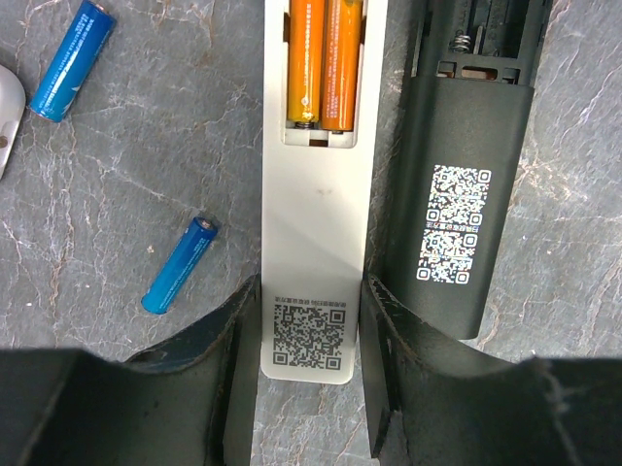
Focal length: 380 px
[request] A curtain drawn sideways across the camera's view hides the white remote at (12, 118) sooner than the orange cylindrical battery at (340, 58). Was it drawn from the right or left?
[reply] Left.
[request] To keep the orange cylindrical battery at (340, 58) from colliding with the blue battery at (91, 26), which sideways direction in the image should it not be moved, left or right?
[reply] Left.
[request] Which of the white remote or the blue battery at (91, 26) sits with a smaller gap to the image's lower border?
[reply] The white remote.
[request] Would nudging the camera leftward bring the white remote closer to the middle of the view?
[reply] Yes.
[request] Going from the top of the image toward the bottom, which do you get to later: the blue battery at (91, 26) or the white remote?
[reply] The white remote.
